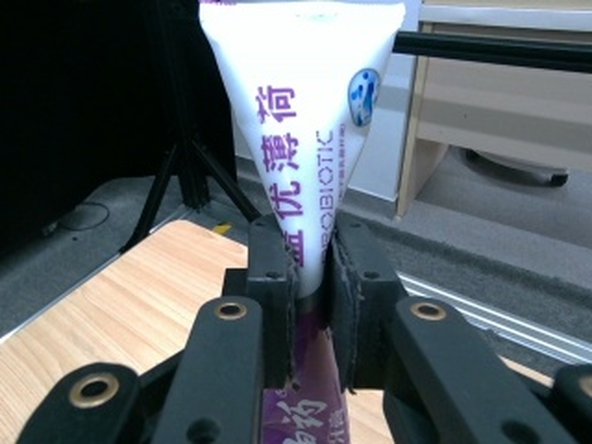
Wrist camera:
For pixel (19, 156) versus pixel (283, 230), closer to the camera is pixel (283, 230).
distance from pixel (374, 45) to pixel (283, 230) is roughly 4.2 cm
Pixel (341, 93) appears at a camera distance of 7.7 cm.
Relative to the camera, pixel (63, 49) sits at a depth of 129.1 cm.
